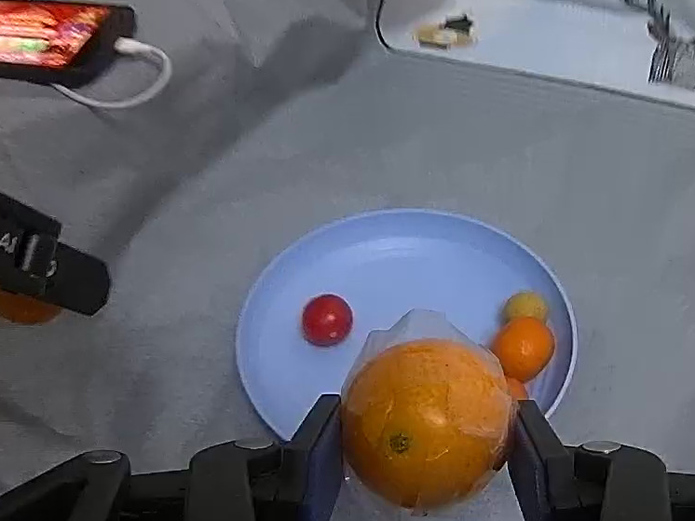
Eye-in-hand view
Suppose you skip the plastic-wrapped orange at (429, 406) except when it is nearer the camera than the cherry tomato at (325, 318). Do you skip the plastic-wrapped orange at (429, 406)? -> no
If the gripper always grabs whichever remaining object is closest to the camera, would it grab the cherry tomato at (325, 318) later than the plastic-wrapped orange at (429, 406)? -> yes
